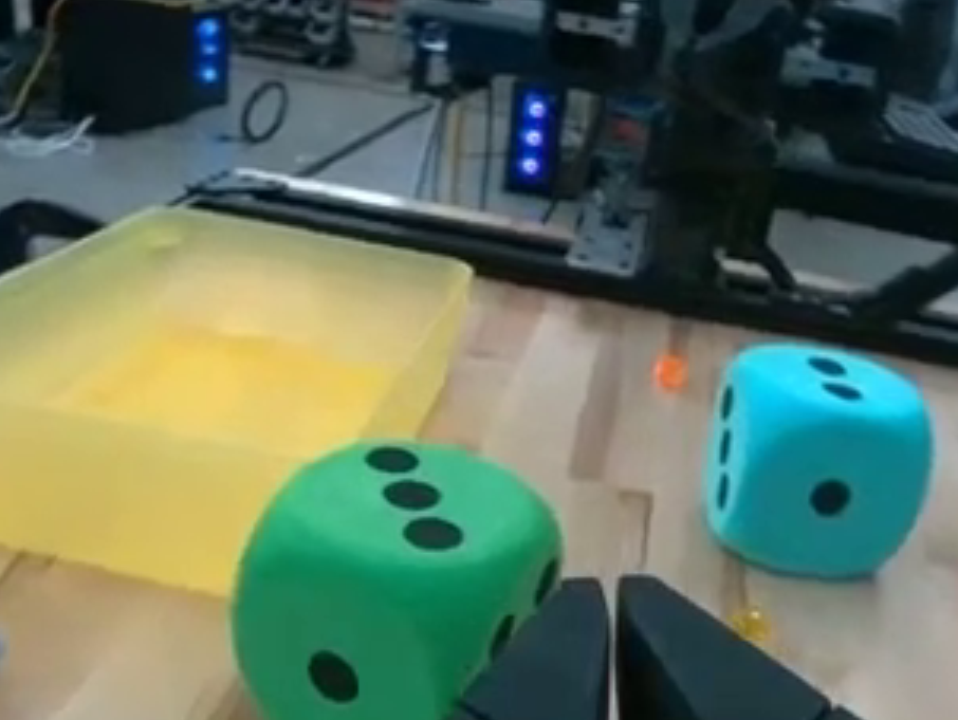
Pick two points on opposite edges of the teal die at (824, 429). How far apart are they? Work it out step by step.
Real size: about 10.1 cm
Opposite edges: (800, 572), (837, 353)
Size in the image = sqrt((837 - 800)^2 + (572 - 353)^2) = 222 px
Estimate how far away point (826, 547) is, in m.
0.435
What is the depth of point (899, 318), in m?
0.724
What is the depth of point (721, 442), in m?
0.460
